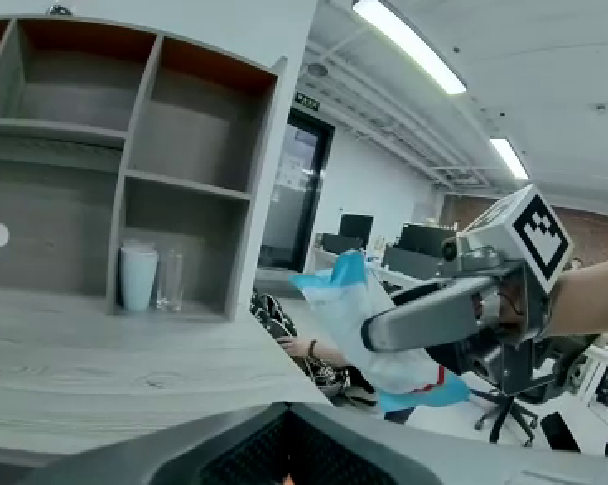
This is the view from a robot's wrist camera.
Tell me by how much pixel 464,129 is farther from the camera than pixel 241,230. [cm] Digits only.
260

Tell me if pixel 197,257 is beyond 30 cm from the camera. Answer yes or no.
yes

Please estimate how far pixel 482,113 lies from pixel 335,139. [cm] Digits only.
210

Depth to pixel 492,194, please. [cm] Digits only.
451

